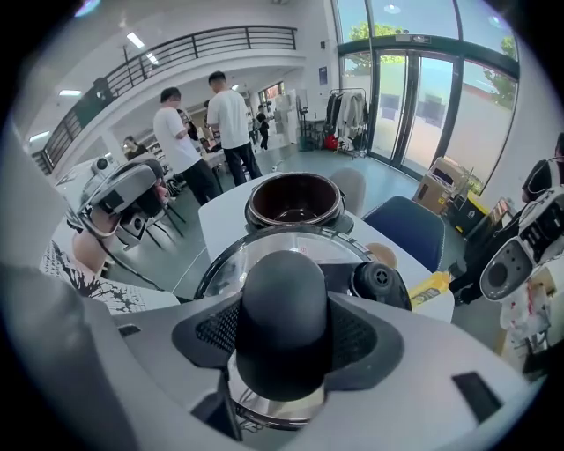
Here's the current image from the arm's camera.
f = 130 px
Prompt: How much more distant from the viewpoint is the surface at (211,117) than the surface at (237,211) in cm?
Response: 45 cm.

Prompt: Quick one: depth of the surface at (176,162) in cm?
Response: Close to 124 cm.

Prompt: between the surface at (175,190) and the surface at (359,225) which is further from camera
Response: The surface at (175,190), it's more distant.

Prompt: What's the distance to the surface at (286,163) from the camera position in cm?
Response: Around 320 cm.

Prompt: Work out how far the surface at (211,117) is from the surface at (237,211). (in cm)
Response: I get 142 cm.

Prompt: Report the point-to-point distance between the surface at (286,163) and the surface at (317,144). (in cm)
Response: Around 147 cm.

